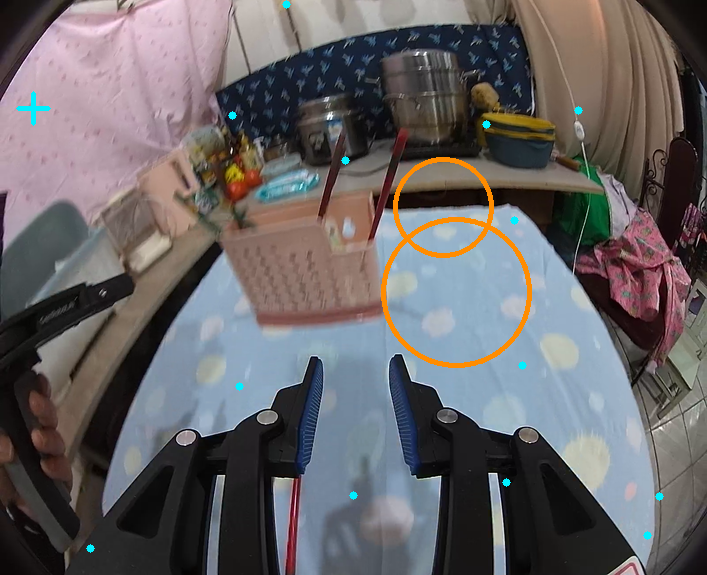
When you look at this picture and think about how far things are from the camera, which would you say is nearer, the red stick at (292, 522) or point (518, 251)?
The red stick at (292, 522).
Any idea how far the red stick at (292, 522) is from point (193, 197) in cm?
89.9 centimeters.
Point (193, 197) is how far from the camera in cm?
73.6 centimeters.
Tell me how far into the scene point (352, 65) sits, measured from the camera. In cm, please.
84.0 centimeters.
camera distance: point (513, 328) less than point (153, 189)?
Yes.
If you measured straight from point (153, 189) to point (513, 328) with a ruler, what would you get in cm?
90.9 centimeters.
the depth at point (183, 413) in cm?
28.8 centimeters.
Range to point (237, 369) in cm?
33.2 centimeters.
